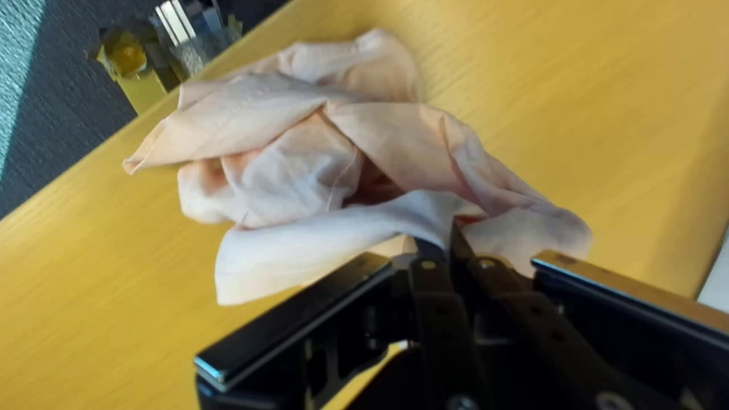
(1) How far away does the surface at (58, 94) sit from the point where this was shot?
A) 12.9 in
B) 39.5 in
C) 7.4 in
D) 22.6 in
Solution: B
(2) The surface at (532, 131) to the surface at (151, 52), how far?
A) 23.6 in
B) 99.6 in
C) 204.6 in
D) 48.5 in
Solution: A
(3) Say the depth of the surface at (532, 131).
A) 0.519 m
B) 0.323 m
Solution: B
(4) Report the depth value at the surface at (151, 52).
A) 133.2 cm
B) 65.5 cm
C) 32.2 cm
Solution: B
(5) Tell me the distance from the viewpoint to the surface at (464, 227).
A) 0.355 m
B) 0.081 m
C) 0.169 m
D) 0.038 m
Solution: C
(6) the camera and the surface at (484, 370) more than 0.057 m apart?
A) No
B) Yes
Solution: B
